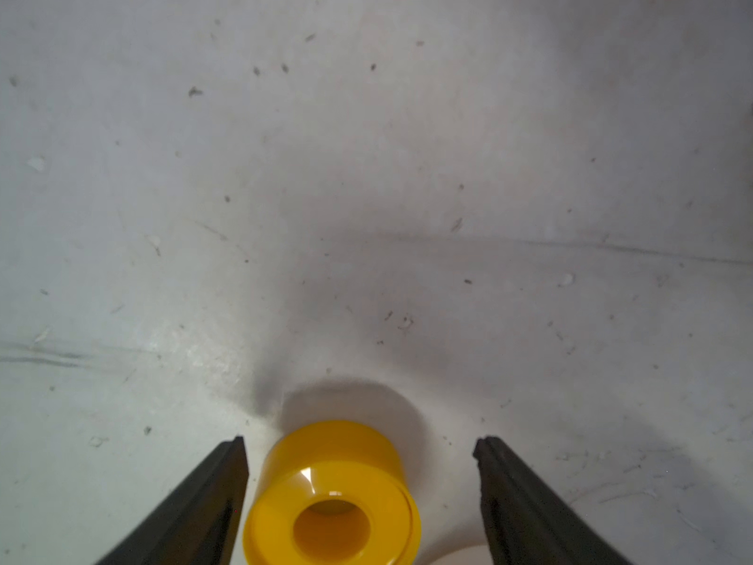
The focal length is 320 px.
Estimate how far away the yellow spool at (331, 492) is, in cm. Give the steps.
Actual size ≈ 4.7 cm
Endpoints: (257, 492), (408, 492)
Size in pixels = 408 - 257 = 151 px
Depth = focal length * actual size / size in pixels = 320 * 4.7 / 151 = 10.0 cm
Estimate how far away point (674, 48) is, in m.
0.089
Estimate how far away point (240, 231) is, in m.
0.094
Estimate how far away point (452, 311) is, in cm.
10.5
